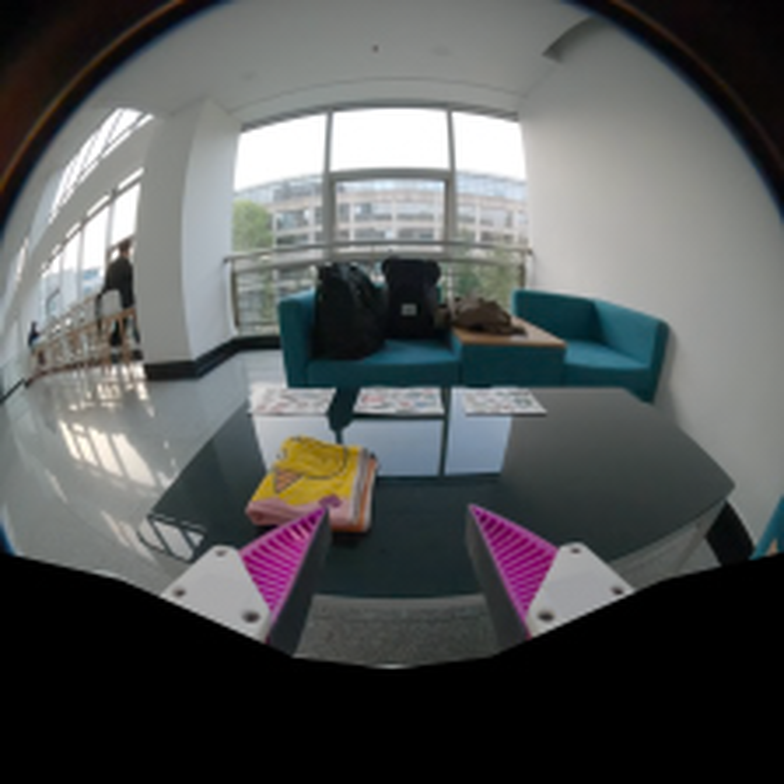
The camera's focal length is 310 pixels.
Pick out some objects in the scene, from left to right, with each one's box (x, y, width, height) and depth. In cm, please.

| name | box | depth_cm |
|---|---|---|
| yellow folded towel | [245, 438, 133, 94] | 44.2 |
| printed paper sheet | [248, 385, 88, 31] | 77.5 |
| teal sofa | [276, 290, 186, 98] | 117.5 |
| black backpack | [315, 262, 70, 98] | 112.3 |
| printed paper sheet | [354, 388, 90, 28] | 76.8 |
| black backpack | [382, 256, 59, 84] | 149.5 |
| brown bag | [452, 298, 73, 38] | 119.4 |
| wooden side table | [452, 318, 115, 70] | 111.3 |
| printed paper sheet | [462, 388, 84, 28] | 76.1 |
| teal sofa | [511, 290, 157, 112] | 146.4 |

